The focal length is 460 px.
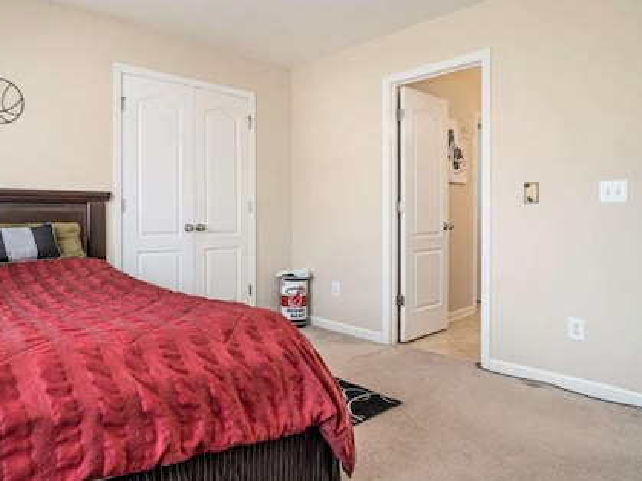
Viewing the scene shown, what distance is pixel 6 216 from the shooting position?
2.58 m

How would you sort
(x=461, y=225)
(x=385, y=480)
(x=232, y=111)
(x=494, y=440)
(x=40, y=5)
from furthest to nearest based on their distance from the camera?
(x=461, y=225) > (x=232, y=111) > (x=40, y=5) > (x=494, y=440) > (x=385, y=480)

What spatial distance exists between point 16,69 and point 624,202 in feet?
12.0

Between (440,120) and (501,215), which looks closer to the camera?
(501,215)

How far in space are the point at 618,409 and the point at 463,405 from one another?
78 cm

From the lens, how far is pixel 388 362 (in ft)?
11.1

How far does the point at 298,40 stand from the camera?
3.64 m

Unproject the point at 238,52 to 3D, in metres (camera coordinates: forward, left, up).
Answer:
(3.86, 0.73, 1.64)

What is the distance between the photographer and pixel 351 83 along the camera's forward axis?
3.93 m

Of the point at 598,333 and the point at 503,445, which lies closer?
the point at 503,445

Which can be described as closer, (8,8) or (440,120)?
(8,8)

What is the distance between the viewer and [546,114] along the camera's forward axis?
9.69 ft

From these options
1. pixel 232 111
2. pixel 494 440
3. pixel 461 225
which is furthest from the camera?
pixel 461 225

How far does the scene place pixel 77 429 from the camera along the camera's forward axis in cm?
94

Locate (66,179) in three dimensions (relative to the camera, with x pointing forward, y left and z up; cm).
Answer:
(289, 173, 41)

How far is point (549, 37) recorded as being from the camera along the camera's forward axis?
2.91m

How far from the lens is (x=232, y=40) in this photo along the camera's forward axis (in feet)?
11.7

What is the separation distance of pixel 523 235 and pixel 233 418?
244 centimetres

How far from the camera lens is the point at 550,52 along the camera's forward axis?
291 centimetres

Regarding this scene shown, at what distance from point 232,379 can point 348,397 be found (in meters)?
1.55

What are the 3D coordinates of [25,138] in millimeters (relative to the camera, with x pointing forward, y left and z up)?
(2689, 1908, 656)

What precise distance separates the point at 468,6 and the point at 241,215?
2.33 m

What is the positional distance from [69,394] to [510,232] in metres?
2.82
